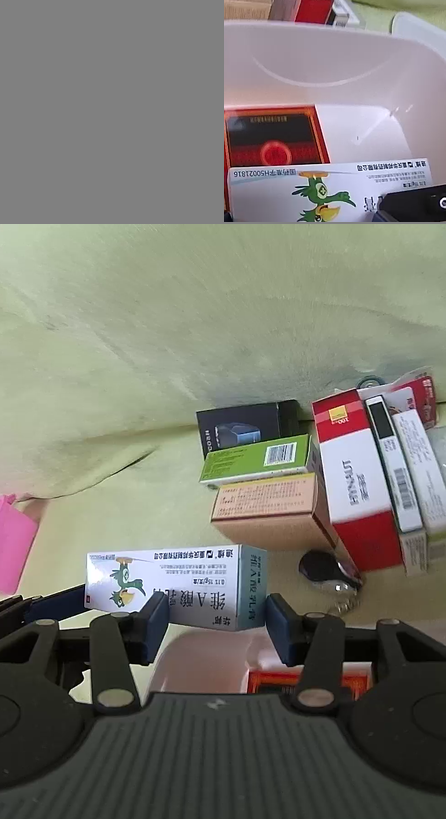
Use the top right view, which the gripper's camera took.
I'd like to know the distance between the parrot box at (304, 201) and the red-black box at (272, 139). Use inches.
6.6 in

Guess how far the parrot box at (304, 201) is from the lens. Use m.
0.153 m

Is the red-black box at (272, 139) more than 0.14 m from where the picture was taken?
yes

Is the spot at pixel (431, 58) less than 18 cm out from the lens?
no

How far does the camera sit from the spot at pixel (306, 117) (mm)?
342 mm

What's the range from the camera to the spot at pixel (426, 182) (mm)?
183 mm

